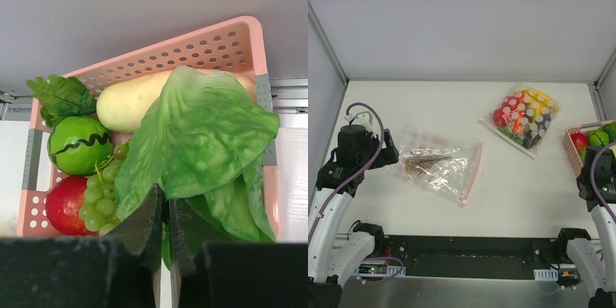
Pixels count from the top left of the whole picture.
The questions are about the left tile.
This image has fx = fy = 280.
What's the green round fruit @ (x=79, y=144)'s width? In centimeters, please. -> 7.0
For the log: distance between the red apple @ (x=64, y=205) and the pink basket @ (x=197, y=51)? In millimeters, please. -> 227
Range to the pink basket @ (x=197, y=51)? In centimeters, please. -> 28.8
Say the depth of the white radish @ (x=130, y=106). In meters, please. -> 0.314
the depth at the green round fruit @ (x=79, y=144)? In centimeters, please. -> 32.6
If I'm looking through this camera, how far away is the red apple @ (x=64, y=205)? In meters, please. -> 0.320
